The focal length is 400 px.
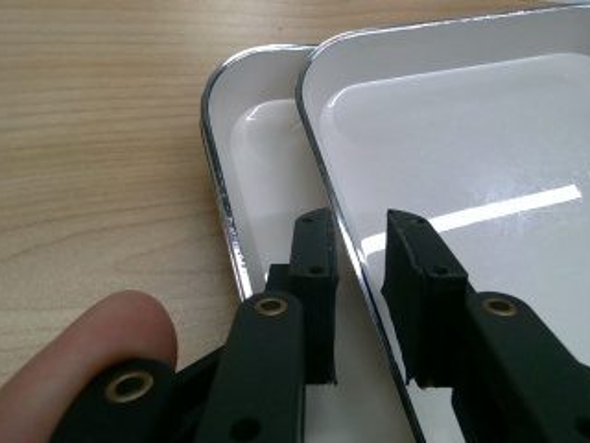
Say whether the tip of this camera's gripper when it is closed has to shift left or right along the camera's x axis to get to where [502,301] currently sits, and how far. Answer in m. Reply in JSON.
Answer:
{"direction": "right", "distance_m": 0.018}

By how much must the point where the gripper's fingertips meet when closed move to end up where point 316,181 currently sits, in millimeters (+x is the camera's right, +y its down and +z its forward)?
(-11, -20, 15)

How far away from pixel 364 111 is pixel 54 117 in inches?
4.12

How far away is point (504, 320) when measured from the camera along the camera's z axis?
6.3cm

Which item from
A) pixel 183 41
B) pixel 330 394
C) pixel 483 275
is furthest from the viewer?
pixel 183 41

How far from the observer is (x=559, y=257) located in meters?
0.126

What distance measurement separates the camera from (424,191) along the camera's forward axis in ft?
0.438

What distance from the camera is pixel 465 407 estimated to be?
6.7 cm

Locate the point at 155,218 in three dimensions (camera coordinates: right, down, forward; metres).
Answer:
(-0.042, -0.001, 0.124)

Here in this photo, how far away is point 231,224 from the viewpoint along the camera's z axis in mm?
115

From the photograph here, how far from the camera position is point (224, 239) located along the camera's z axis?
0.125m

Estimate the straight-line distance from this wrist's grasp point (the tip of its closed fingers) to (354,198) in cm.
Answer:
2.0

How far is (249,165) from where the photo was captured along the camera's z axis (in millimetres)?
137

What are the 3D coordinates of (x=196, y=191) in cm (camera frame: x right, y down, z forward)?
(-3.1, -1.0, 13.1)

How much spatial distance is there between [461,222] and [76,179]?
12.1 centimetres

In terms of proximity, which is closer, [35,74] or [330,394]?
[330,394]

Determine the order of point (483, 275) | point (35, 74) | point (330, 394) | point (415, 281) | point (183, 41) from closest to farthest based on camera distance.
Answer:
point (415, 281)
point (330, 394)
point (483, 275)
point (35, 74)
point (183, 41)

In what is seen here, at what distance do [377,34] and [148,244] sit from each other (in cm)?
10.3

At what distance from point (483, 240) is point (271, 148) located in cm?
7.6

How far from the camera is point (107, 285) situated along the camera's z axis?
11.2 centimetres

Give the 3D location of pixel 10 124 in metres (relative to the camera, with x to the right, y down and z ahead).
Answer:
(-0.087, -0.030, 0.129)

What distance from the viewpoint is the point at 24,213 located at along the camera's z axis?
11.7cm

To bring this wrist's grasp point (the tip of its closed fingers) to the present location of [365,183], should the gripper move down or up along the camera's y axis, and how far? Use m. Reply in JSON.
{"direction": "up", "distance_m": 0.020}

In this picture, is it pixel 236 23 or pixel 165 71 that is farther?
pixel 236 23

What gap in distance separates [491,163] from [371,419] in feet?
0.336

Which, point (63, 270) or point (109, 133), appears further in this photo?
point (109, 133)

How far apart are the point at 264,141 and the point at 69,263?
68mm
